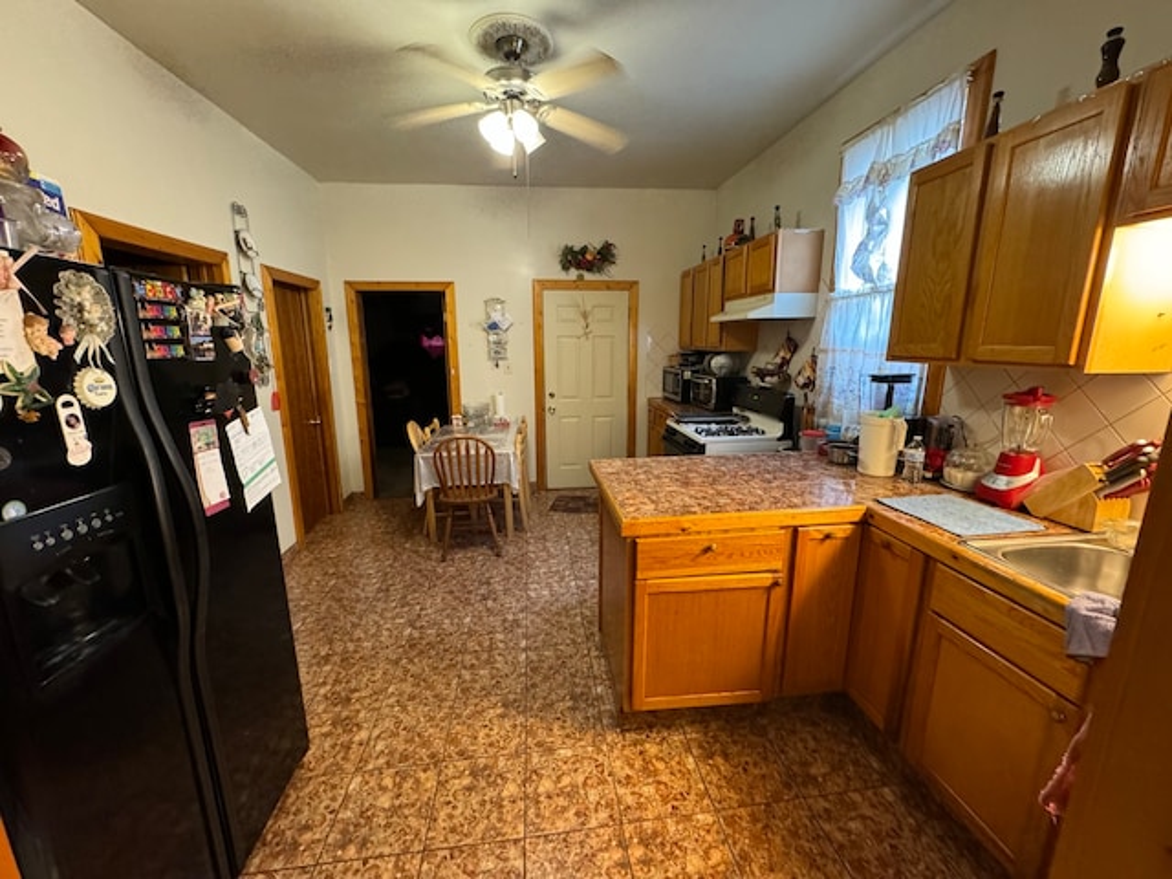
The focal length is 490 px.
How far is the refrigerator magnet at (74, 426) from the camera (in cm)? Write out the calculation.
Endpoints: (66, 394), (82, 466)
Actual size: about 13.8 cm
Size in the image = sqrt((82 - 66)^2 + (466 - 394)^2) = 74 px
Distance from the camera = focal length * actual size / size in the image = 490 * 13.8 / 74 = 91.4 cm
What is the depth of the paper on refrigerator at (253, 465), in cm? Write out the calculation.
Endpoints: (245, 412), (267, 496)
Actual size: about 25.1 cm
Size in the image = sqrt((267 - 245)^2 + (496 - 412)^2) = 87 px
Distance from the camera = focal length * actual size / size in the image = 490 * 25.1 / 87 = 141.4 cm
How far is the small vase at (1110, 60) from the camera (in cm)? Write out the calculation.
Endpoints: (1115, 26), (1106, 85)
Actual size: about 16.3 cm
Size in the image = sqrt((1115 - 1106)^2 + (85 - 26)^2) = 60 px
Distance from the camera = focal length * actual size / size in the image = 490 * 16.3 / 60 = 133.1 cm
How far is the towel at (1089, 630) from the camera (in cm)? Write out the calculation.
Endpoints: (1092, 592), (1092, 659)
Actual size: about 14.6 cm
Size in the image = 659 - 592 = 67 px
Distance from the camera = focal length * actual size / size in the image = 490 * 14.6 / 67 = 106.8 cm
